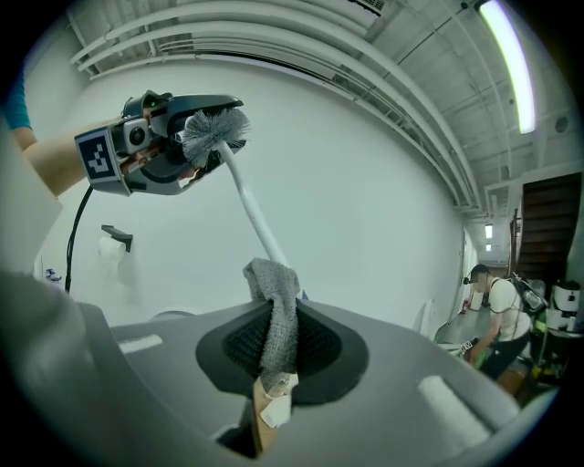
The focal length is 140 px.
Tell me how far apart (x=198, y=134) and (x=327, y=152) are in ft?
2.842

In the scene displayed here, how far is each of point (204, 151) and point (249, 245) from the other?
0.545 metres

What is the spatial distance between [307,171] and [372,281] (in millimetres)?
844

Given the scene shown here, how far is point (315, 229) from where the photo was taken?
0.744 m

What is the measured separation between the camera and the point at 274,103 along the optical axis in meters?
0.722

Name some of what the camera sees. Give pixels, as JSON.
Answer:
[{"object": "grey cloth", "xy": [276, 310]}]

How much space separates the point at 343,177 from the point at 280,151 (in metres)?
0.427

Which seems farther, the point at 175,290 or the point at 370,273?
the point at 370,273

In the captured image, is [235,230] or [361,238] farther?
[361,238]

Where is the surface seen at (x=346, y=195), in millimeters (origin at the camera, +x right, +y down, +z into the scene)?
(355, -219, 826)

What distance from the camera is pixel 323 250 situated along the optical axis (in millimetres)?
750

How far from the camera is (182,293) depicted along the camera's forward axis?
0.511 meters

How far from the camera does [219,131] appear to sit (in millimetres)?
120

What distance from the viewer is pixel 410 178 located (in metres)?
1.071

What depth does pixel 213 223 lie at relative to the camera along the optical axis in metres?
0.590

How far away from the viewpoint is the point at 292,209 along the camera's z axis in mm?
714

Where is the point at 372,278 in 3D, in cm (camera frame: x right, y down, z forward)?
(57.2, 33.8, 84.6)

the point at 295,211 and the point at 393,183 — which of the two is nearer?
the point at 295,211
